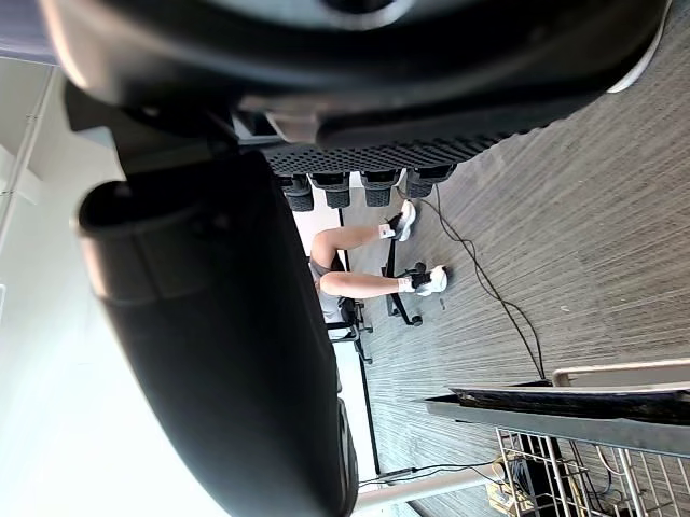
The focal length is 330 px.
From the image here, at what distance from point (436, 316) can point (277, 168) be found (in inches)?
69.79

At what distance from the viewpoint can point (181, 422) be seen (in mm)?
56

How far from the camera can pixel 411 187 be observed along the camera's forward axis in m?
0.148

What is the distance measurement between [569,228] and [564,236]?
0.029 meters

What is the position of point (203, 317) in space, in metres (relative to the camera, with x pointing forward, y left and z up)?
(0.050, 0.022, -0.008)

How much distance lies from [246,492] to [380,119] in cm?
7.6

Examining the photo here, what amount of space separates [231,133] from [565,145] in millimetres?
1111

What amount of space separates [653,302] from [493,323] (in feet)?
1.941

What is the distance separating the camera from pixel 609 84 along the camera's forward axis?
2.12 inches

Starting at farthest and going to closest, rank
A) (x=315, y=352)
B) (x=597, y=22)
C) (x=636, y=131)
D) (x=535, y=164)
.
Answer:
(x=535, y=164)
(x=636, y=131)
(x=315, y=352)
(x=597, y=22)

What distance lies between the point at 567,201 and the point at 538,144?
0.716ft

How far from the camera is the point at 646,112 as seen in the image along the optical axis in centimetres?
70.8

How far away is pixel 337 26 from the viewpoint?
0.043 meters

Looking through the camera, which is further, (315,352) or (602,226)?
(602,226)

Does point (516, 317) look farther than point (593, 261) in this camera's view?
Yes

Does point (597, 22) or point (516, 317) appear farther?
point (516, 317)

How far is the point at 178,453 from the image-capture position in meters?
0.061

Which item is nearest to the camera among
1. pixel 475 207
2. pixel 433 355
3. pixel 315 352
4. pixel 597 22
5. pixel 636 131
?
pixel 597 22

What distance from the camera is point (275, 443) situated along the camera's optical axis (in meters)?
0.062

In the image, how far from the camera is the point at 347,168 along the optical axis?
94 millimetres

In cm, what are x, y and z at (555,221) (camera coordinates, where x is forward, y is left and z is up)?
(96.2, -61.0, 12.5)

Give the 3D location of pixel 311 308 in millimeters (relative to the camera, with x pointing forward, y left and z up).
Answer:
(66, 8, -9)

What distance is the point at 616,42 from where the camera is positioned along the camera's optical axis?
4.6 centimetres
